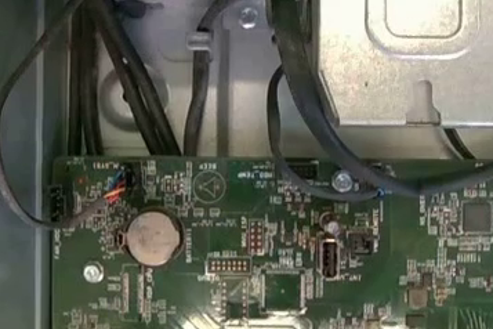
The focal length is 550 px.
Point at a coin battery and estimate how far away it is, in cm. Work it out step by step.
Position in the image: (153, 237)
Edges: (132, 257), (174, 215)
Size in pixels = √((174 - 132)² + (257 - 215)²) = 59 px
Physical size ≈ 2.2 cm
Depth = focal length × physical size / size in pixels = 550 × 2.2 / 59 = 20.5 cm
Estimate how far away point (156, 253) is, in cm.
20.2
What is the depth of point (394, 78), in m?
0.127
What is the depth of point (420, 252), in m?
0.208
